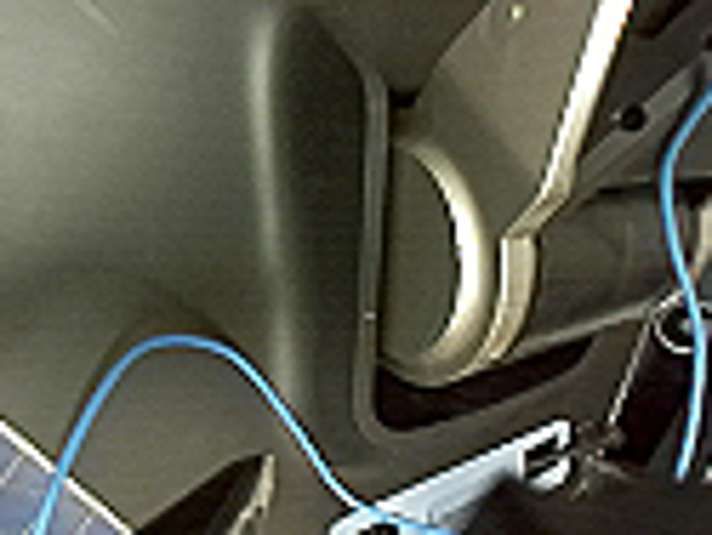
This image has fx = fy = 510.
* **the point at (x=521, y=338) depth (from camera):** 8.5 inches
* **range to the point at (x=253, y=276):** 9.3 inches
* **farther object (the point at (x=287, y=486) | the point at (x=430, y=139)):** the point at (x=287, y=486)
